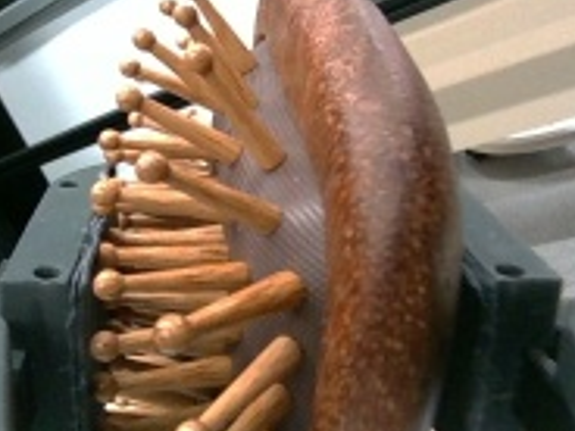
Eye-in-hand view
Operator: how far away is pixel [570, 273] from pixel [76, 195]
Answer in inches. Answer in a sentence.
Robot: Going straight from pixel [76, 195] to pixel [570, 273] covers 57.4 inches.
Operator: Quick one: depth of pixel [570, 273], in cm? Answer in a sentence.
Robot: The camera is separated from pixel [570, 273] by 143.7 centimetres.
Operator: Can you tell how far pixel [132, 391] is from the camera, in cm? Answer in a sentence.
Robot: Pixel [132, 391] lies at roughly 8.7 centimetres from the camera.
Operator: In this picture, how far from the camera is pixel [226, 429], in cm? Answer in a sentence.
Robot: From where the picture was taken, pixel [226, 429] is about 8.1 centimetres away.
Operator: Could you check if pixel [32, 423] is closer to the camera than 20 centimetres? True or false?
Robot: true
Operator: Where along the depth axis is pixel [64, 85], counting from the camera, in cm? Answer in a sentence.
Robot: The camera is separated from pixel [64, 85] by 148.5 centimetres.
